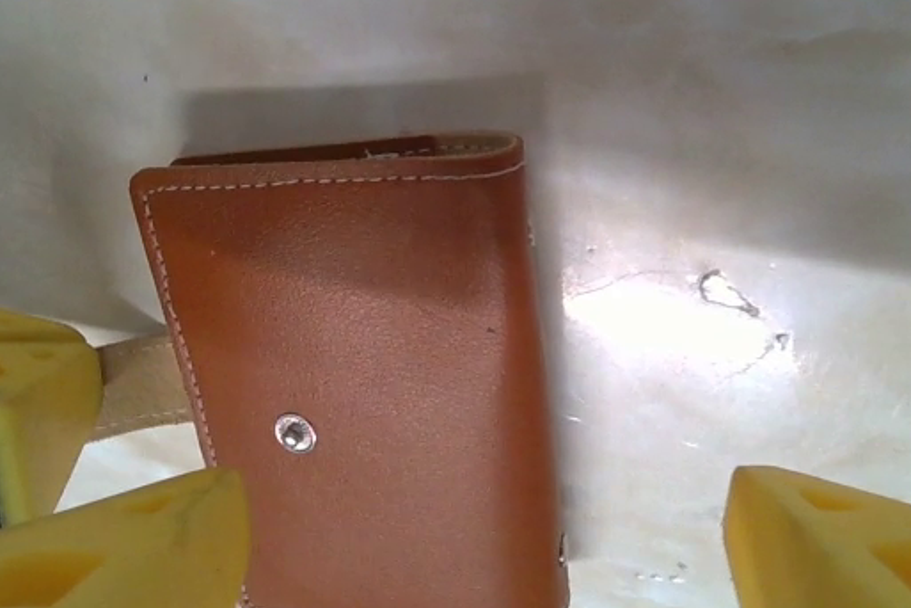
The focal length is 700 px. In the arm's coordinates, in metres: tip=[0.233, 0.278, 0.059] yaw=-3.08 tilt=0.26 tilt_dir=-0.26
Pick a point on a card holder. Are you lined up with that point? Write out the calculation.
Card holder: pixel (347, 287)
Where the gripper would land: (530, 375)
Offset right in the image ≈ -0.032 m
Offset up in the image ≈ 0.015 m
Image right, in the arm's axes = (cos(yaw), sin(yaw)) = (cos(-3.08), sin(-3.08)) = (-0.998, -0.062)
Image up, in the arm's axes = (-sin(yaw), cos(yaw)) = (0.062, -0.998)
Move = offset right × image right + offset up × image up = -0.032 × (-0.998, -0.062) + 0.015 × (0.062, -0.998) = (0.033, -0.013) m
Goal = tip + move = (0.233, 0.278) + (0.033, -0.013) = (0.266, 0.265) m
Distance to move = √(0.033² + (-0.013)²) = 0.035 m
Lined up (within 0.02 m)? 0.035 ≥ 0.02, so no
